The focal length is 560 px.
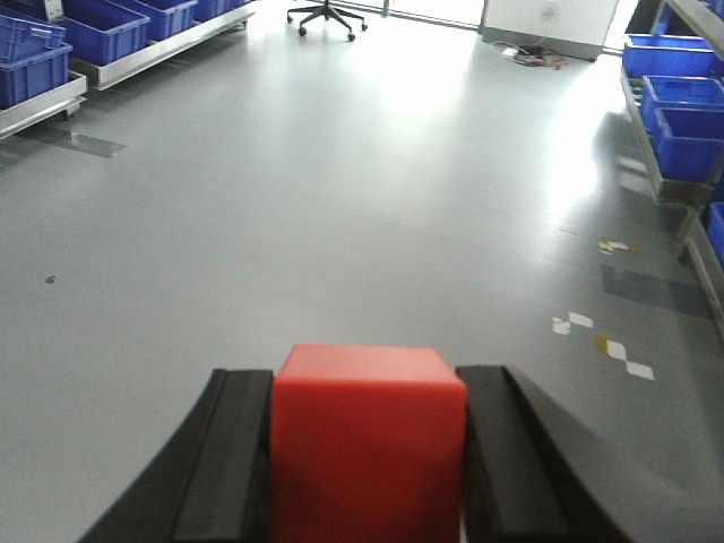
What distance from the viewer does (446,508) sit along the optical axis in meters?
0.102

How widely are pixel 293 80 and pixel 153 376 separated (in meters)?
2.289

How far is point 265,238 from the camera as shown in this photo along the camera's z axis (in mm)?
1891

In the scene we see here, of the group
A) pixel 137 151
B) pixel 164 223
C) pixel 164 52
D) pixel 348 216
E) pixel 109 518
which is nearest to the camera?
pixel 109 518

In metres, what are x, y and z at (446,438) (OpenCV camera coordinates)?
(0.015, 0.033, 0.097)

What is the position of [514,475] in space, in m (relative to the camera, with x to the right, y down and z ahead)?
(0.024, 0.034, 0.086)

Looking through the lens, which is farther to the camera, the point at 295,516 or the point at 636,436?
the point at 636,436

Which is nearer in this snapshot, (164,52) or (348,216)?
(348,216)

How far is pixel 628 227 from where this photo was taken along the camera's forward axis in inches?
86.95

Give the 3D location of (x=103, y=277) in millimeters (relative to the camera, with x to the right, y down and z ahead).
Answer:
(-748, 77, 1638)

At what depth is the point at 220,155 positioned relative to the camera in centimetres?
235.0

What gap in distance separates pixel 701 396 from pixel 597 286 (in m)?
0.475

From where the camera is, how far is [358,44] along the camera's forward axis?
4026 millimetres

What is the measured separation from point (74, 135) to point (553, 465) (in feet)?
8.712

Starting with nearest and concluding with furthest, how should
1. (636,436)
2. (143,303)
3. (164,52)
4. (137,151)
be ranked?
(636,436) < (143,303) < (137,151) < (164,52)

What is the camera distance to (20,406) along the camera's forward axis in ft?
4.109

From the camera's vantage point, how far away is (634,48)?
3.230 metres

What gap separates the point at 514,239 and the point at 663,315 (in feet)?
1.784

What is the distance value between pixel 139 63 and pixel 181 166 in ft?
2.593

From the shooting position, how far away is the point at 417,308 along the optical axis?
167.5 cm

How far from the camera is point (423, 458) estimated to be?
0.097m

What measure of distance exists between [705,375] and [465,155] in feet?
4.686

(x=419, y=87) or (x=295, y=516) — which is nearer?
(x=295, y=516)
